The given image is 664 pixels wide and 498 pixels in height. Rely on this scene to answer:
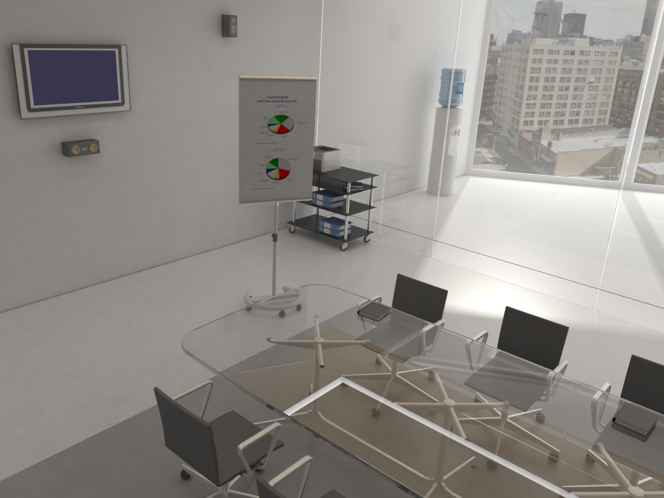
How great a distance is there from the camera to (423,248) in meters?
7.11

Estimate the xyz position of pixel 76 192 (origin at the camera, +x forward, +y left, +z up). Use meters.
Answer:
(5.49, 2.34, 0.52)

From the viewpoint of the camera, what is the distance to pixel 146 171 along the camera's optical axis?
6.00 m

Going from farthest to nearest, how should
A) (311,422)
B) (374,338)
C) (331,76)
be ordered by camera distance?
(331,76) > (374,338) > (311,422)

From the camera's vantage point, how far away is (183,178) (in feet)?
20.9

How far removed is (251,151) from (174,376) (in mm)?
1917

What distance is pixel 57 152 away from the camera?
17.3ft

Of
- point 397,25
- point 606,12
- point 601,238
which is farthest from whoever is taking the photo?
point 397,25

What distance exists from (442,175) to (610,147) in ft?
5.84

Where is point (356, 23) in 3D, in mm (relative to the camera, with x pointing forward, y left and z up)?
(6991, -280, 2626)

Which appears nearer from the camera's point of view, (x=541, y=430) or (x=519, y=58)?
(x=541, y=430)

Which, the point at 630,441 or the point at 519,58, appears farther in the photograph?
the point at 519,58

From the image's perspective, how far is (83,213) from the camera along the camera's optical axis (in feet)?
18.4

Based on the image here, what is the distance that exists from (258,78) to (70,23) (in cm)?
172

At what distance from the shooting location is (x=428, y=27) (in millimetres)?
6404

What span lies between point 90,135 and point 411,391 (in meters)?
3.90

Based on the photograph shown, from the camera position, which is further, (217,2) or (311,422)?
(217,2)

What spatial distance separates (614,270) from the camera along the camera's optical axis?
5748 mm

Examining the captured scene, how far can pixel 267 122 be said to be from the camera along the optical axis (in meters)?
4.99

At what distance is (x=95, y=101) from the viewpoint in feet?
17.5

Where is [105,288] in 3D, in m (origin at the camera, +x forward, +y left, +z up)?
(5.83, 2.21, -0.38)

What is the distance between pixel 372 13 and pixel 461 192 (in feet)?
7.43

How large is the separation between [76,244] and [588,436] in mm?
4645
